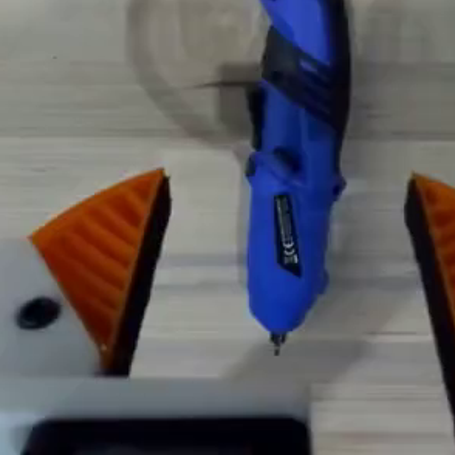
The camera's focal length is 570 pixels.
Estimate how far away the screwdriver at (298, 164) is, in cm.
31.6
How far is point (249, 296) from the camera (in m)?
0.340
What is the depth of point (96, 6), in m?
0.313
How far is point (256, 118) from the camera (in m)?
0.309
